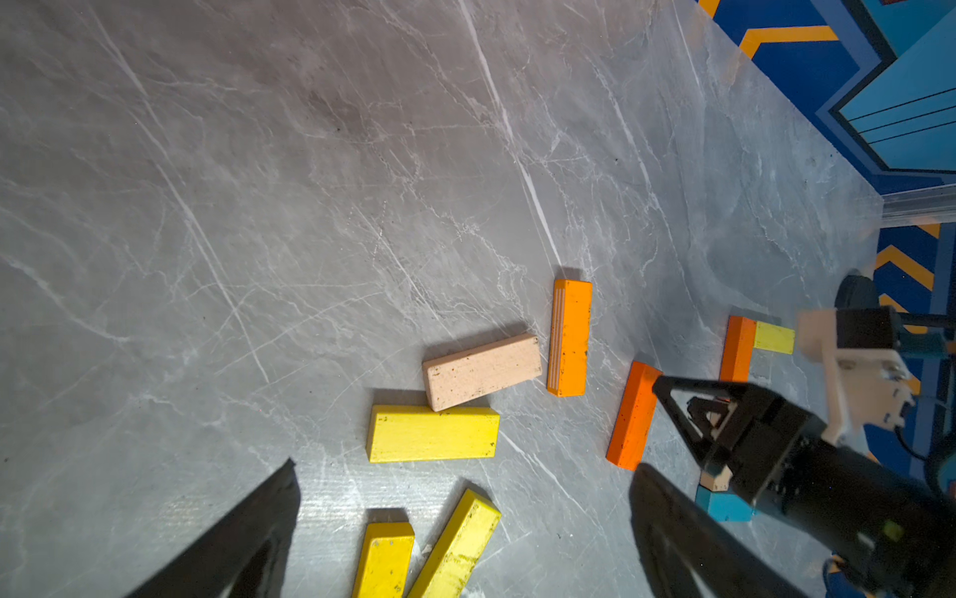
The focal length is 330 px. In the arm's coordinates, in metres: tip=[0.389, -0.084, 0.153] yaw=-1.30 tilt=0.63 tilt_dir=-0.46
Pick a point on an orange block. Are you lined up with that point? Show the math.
Orange block: pixel (635, 416)
Where the gripper would land if it went straight down: (376, 374)
Gap right in the image ≈ 0.226 m
Gap up in the image ≈ -0.057 m
Image right, in the arm's axes = (cos(yaw), sin(yaw)) = (cos(-1.30), sin(-1.30)) = (0.267, -0.964)
Image up, in the arm's axes = (-sin(yaw), cos(yaw)) = (0.964, 0.267)
Move = gap right × image right + gap up × image up = 0.226 × (0.267, -0.964) + (-0.057) × (0.964, 0.267) = (0.005, -0.233) m
Goal = tip + move = (0.389, -0.084) + (0.005, -0.233) = (0.394, -0.317) m
Length of the move = √(0.005² + (-0.233)²) = 0.233 m
Lined up (within 0.02 m)? 0.233 ≥ 0.02, so no
